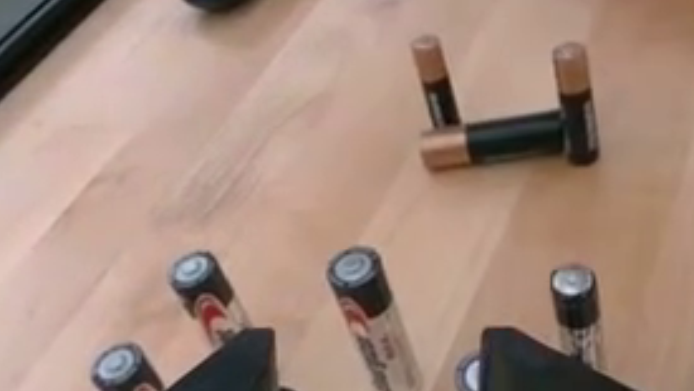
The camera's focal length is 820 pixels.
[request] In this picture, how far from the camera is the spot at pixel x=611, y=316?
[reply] 23.4 centimeters, roughly.
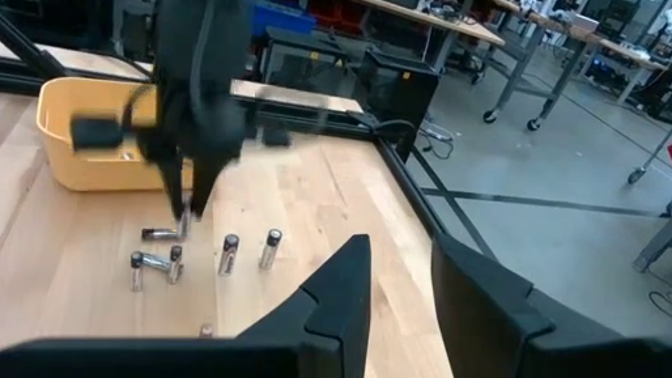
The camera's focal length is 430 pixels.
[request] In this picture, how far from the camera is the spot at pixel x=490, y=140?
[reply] 339.7 centimeters, roughly.
